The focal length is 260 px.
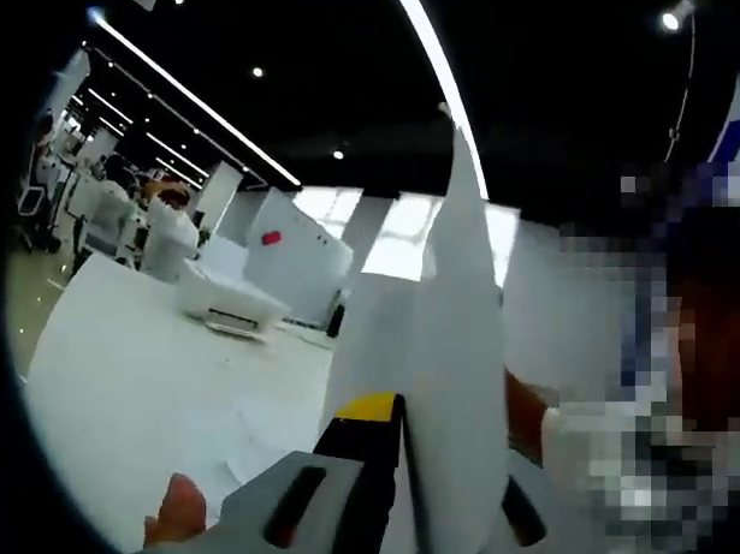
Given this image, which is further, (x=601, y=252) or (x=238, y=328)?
(x=601, y=252)

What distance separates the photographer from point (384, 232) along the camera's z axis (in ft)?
11.717

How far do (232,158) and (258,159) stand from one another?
0.695m

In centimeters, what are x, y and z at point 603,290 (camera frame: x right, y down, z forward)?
(244.2, 14.4, 182.7)

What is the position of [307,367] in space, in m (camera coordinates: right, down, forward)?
(-0.217, 0.304, 0.808)

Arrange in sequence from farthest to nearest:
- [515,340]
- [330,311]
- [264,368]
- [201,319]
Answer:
1. [515,340]
2. [330,311]
3. [201,319]
4. [264,368]

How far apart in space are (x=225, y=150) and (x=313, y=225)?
15.553 ft

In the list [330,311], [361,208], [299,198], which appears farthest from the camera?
[299,198]

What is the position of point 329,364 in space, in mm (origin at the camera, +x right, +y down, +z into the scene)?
(-164, 341, 944)

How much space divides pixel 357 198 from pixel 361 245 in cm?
94.3

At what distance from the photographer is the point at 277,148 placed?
394.8 centimetres

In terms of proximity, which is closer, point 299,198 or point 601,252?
point 601,252

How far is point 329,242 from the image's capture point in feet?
5.371

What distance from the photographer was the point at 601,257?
6.375 feet

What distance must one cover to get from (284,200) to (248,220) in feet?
14.385

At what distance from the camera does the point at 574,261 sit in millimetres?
2110

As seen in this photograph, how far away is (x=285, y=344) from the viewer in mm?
959

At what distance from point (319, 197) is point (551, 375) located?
14.820 feet

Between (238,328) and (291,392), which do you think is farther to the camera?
(238,328)

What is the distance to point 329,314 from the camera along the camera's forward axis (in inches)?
72.33

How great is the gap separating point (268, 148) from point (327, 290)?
371.5 cm

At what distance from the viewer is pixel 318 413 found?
0.503 meters

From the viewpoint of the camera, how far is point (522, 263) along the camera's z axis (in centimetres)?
241.1
